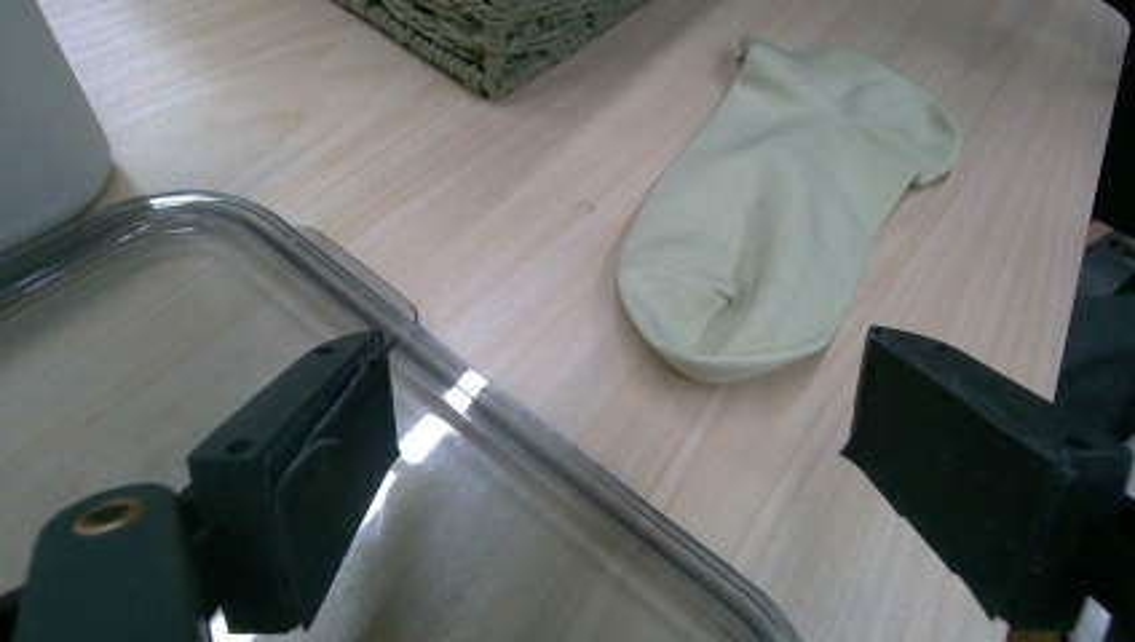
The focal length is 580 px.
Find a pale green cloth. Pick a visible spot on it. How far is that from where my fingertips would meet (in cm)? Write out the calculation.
Where the fingertips would meet: pixel (618, 359), depth ≈ 11.4 cm
Pale green cloth: pixel (820, 137), depth ≈ 22.7 cm
Forward = object depth - fingertip depth = 22.7 - 11.4 = 11.3 cm
Right of the fingertips ≈ 8.9 cm
Down from the fingertips ≈ -7.9 cm
Distance = √(forward² + right² + down²) = √(11.3² + 8.9² + (-7.9)²) = 16.4 cm
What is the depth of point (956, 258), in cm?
20.7
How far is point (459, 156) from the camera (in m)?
0.184
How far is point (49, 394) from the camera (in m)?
0.122
